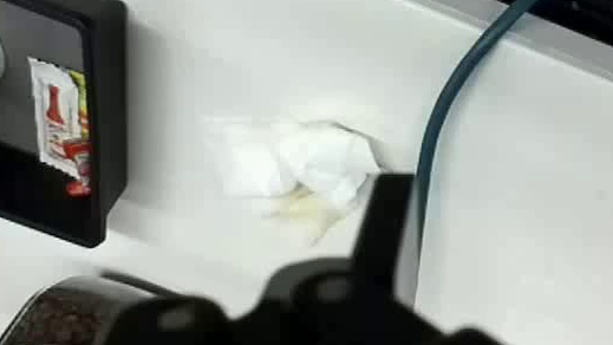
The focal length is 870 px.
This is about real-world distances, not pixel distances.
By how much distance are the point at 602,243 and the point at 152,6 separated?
300 millimetres

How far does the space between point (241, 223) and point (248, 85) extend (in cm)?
11.1

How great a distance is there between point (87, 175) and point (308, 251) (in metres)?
0.15

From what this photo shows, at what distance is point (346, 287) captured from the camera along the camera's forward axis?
0.12m

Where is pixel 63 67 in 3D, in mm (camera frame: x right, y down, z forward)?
(-147, -66, 578)

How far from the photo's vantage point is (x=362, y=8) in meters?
0.47

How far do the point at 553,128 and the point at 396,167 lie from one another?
103 millimetres

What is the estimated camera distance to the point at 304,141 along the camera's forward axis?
1.703 ft

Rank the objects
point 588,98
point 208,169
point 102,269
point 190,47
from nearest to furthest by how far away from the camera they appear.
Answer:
point 588,98
point 190,47
point 208,169
point 102,269

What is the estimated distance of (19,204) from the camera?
620 mm

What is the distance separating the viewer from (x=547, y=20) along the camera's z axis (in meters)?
0.47

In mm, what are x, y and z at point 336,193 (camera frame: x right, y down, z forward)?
(19, 12, 529)

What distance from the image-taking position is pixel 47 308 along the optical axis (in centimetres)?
61.0

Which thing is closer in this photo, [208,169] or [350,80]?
[350,80]

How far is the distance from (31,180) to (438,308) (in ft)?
0.94

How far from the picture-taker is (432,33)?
0.46 metres

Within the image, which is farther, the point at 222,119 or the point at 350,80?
the point at 222,119

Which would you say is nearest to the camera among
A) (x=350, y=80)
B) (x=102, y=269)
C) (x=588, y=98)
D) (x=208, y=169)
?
(x=588, y=98)

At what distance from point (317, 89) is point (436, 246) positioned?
0.412ft

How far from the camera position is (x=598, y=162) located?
463 mm

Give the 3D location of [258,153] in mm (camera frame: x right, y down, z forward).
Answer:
(-28, -12, 553)

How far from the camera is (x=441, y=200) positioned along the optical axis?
1.723 ft

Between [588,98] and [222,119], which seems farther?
[222,119]
